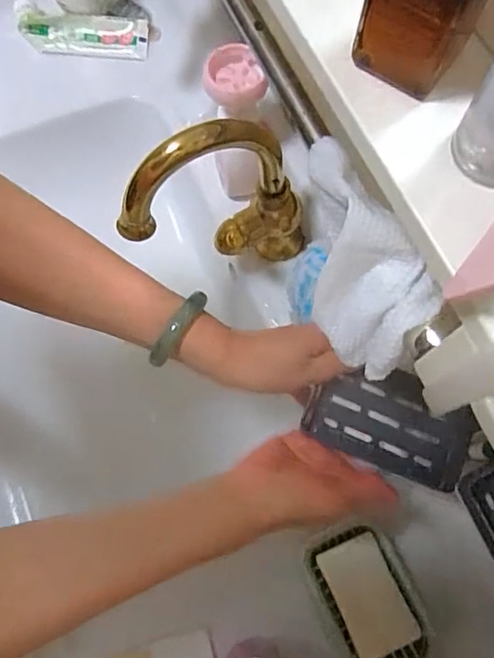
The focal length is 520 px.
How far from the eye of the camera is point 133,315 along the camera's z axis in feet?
1.224

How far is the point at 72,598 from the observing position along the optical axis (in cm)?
32.5

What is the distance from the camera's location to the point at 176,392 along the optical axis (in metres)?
0.607

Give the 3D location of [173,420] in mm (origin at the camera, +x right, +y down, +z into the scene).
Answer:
(-84, 103, 594)

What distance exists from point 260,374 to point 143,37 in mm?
554

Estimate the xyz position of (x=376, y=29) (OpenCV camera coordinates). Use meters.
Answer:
(0.061, -0.139, 0.245)

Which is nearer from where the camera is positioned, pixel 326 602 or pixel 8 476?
pixel 326 602

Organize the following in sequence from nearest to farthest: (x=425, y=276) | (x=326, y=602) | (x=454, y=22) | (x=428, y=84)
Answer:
1. (x=454, y=22)
2. (x=428, y=84)
3. (x=425, y=276)
4. (x=326, y=602)

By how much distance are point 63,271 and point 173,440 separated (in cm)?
28.4

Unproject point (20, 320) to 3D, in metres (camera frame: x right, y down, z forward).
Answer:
(-0.261, -0.010, 0.606)

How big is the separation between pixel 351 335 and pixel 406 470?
0.148 metres

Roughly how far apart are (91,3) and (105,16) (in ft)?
0.079

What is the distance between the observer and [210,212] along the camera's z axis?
69.7 centimetres

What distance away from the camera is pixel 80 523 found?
0.365m

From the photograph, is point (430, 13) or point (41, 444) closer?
point (430, 13)

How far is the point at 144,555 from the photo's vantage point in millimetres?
350

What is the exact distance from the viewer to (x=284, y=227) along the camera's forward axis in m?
0.566

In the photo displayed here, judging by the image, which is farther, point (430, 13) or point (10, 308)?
point (10, 308)

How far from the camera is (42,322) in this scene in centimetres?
61.4

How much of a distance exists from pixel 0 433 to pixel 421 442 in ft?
1.404

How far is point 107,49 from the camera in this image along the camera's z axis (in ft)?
2.363

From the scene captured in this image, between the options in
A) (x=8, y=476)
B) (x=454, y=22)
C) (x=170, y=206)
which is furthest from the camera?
(x=170, y=206)

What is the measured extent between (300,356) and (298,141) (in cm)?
31.1
